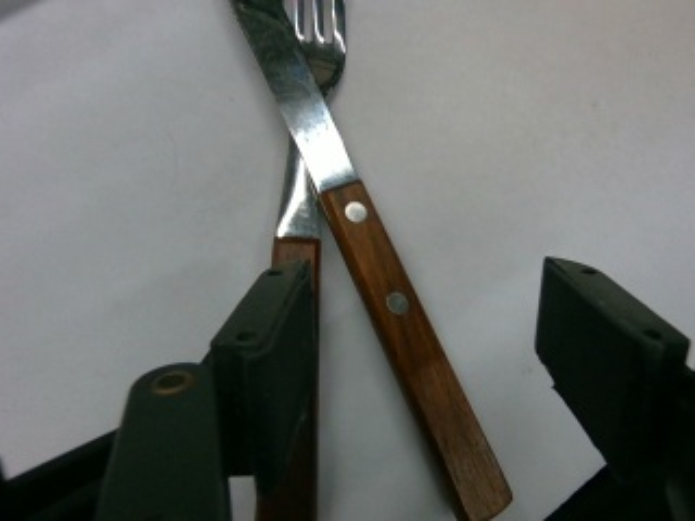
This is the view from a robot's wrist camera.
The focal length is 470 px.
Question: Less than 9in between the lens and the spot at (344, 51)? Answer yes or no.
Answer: yes

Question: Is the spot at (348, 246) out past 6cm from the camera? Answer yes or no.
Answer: yes

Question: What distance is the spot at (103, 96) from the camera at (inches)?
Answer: 6in

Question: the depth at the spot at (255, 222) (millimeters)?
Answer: 141mm

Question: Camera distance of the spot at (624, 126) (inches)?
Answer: 6in

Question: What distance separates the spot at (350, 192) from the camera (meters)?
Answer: 0.13m

